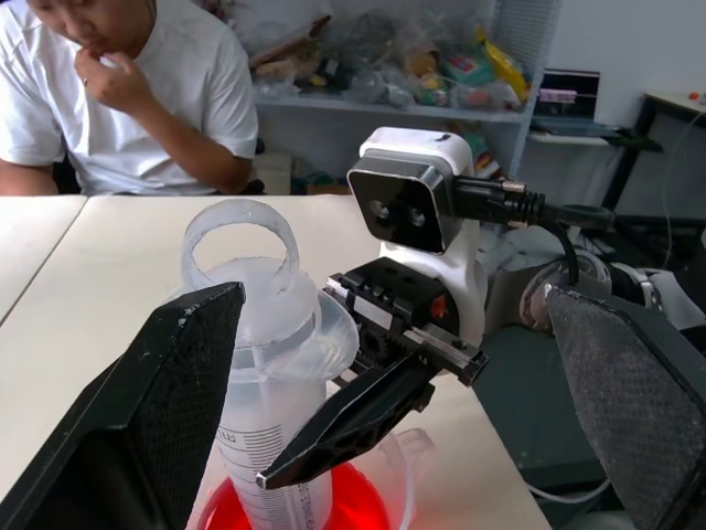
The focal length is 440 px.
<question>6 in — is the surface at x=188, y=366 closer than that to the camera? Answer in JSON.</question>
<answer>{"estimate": true}</answer>
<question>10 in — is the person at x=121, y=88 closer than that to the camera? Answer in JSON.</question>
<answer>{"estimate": false}</answer>
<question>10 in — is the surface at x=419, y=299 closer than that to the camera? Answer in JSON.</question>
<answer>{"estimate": true}</answer>
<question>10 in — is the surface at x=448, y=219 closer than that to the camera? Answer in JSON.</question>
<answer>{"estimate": true}</answer>
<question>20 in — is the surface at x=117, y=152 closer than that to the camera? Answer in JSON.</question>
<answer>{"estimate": false}</answer>
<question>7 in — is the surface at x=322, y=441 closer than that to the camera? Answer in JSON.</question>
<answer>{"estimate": true}</answer>
